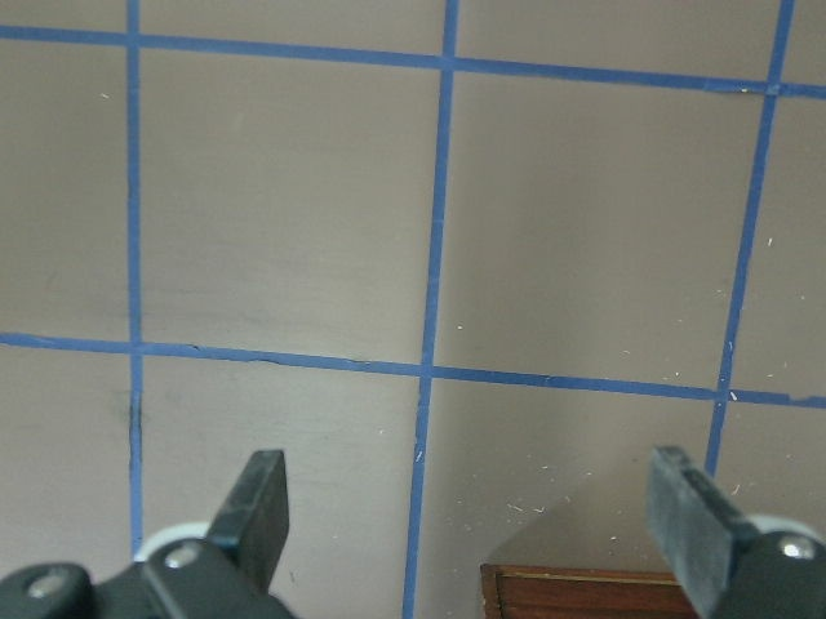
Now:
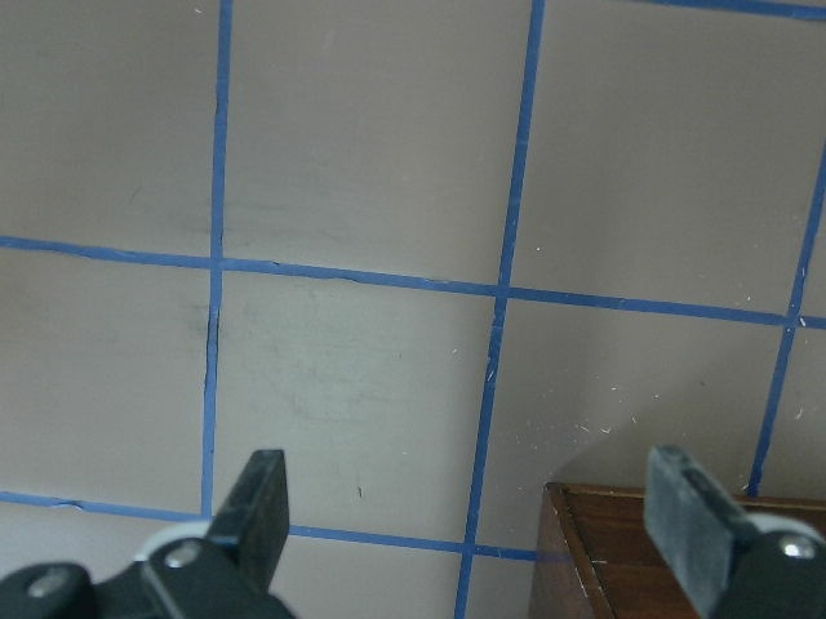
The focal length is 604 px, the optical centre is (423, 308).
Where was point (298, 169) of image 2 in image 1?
[215, 253]
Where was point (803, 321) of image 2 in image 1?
[734, 395]
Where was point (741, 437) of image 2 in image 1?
hidden
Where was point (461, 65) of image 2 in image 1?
[374, 146]
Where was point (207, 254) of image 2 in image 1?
[125, 339]
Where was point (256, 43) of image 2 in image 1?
[168, 129]
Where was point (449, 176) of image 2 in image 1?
[367, 256]
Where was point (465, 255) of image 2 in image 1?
[387, 336]
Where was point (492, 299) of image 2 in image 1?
[416, 379]
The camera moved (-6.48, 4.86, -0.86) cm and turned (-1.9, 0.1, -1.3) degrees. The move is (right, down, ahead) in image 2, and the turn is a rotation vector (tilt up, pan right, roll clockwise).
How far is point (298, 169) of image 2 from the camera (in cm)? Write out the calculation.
In image 1: (215, 253)
Lens distortion: small
Corrected for the turn = (215, 253) rotated by (1.9, -0.1, 1.3) degrees = (215, 228)
Shift in x = 215 − 298 = -83 px
Pixels from centre = 215 − 423 = -208 px
Depth = (focal length × move right − pixels from centre × move ahead) ÷ shift = (604 × (-6.48) − (-208) × (-0.86)) ÷ (-83) = (-3913.92 − 178.88) ÷ (-83) = -4092.8 ÷ (-83) = 49.3 cm
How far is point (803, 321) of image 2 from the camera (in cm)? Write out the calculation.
In image 1: (734, 395)
Lens distortion: small
Corrected for the turn = (734, 395) rotated by (1.9, -0.1, 1.3) degrees = (729, 382)
Shift in x = 729 − 803 = -74 px
Pixels from centre = 729 − 423 = 306 px
Depth = (focal length × move right − pixels from centre × move ahead) ÷ shift = (604 × (-6.48) − 306 × (-0.86)) ÷ (-74) = (-3913.92 − (-263.16)) ÷ (-74) = -3650.76 ÷ (-74) = 49.3 cm
